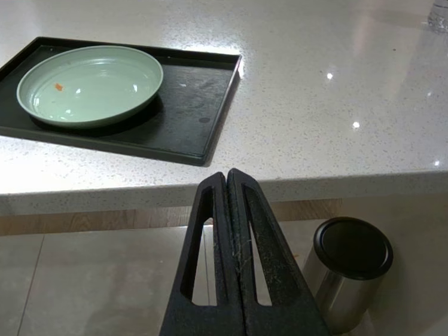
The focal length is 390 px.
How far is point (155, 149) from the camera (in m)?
0.464
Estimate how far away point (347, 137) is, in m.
0.501
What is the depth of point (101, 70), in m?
0.599
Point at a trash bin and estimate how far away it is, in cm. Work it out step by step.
Pixel: (350, 253)
Edge pixels: (308, 255), (375, 291)
Size in pixels = √((375 − 308)² + (291 − 255)²) = 76 px
Physical size ≈ 19.5 cm
Depth = focal length × physical size ÷ size in pixels = 390 × 19.5 ÷ 76 = 100.1 cm
